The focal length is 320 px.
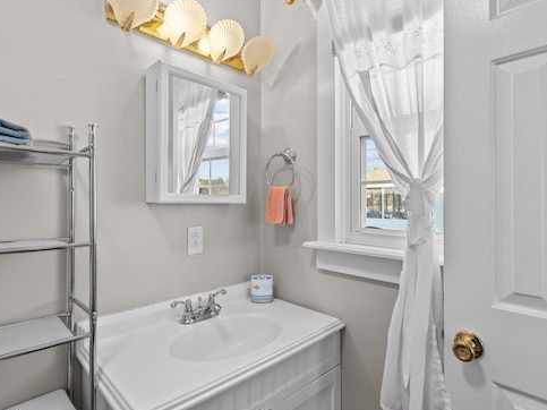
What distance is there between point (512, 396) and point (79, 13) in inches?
69.7

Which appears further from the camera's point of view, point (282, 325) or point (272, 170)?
point (272, 170)

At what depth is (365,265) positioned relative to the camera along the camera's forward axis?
1313mm

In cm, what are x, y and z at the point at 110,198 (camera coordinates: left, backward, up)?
(63, -126, 3)

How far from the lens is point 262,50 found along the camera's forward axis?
159cm

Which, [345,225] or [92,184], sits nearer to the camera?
[92,184]

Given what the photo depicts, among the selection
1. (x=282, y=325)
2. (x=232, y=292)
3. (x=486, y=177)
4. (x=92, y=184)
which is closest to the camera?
(x=486, y=177)

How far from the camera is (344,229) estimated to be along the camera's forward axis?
148cm

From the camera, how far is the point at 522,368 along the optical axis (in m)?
0.72

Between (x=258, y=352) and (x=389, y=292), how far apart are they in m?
0.56

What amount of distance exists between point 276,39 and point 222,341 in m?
1.53

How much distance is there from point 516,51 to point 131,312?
1.49 meters

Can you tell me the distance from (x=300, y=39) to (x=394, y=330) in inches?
54.4

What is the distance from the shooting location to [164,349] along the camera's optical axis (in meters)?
1.14

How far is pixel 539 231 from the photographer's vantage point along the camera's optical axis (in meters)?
0.69

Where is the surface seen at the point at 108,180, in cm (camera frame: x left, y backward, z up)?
(64, -125, 10)

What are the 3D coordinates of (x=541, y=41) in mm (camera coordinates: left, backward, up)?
(-586, -670, 357)

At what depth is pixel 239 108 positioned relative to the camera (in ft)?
5.16

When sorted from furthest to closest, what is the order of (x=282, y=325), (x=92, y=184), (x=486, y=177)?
(x=282, y=325) → (x=92, y=184) → (x=486, y=177)

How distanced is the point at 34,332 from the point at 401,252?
1253mm

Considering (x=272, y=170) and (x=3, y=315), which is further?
(x=272, y=170)

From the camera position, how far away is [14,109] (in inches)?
41.3

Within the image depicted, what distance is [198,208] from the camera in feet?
5.01
